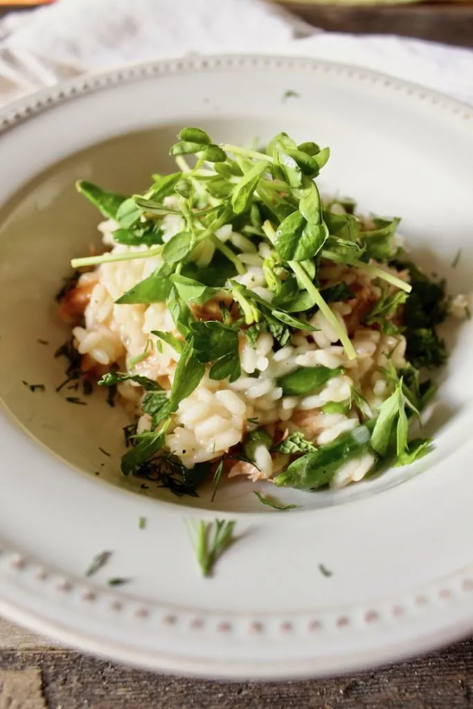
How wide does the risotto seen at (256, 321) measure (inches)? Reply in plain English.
Width-wise, the risotto seen at (256, 321) comes in at 5 inches.
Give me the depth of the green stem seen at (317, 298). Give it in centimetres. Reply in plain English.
From where the picture was taken, the green stem seen at (317, 298) is about 32 centimetres away.
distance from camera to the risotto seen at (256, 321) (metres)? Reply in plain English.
The estimated depth of the risotto seen at (256, 321) from the camera is 0.33 metres.
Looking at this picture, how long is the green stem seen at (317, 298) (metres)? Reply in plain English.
Judging from the image, the green stem seen at (317, 298) is about 0.05 metres long.
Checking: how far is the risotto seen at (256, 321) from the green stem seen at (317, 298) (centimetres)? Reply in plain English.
The real-world distance between the risotto seen at (256, 321) and the green stem seen at (317, 298) is approximately 2 centimetres.
